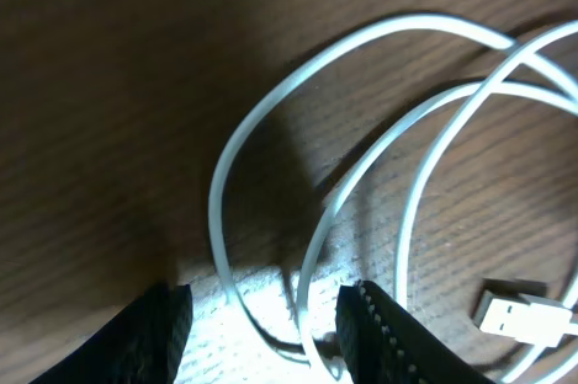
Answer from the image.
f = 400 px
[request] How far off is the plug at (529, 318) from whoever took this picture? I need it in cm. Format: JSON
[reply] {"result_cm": 11.9}
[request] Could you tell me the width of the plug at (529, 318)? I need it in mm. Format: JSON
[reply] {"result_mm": 15}
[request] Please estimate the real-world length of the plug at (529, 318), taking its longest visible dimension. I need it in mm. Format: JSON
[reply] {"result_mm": 28}
